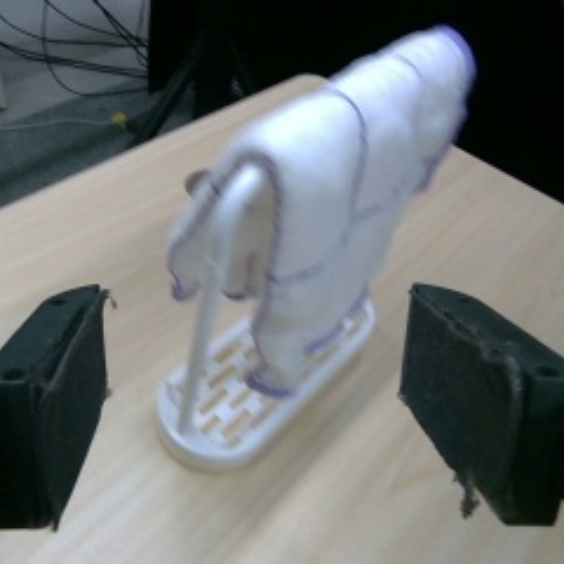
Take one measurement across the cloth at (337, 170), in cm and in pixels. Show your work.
Real span ≈ 14.3 cm
Endpoints: (237, 296), (450, 30)
Span in the image = √((450 − 237)² + (296 − 30)²) = 341 px
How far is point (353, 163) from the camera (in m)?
0.173
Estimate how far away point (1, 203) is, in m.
1.291
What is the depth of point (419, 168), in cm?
22.4
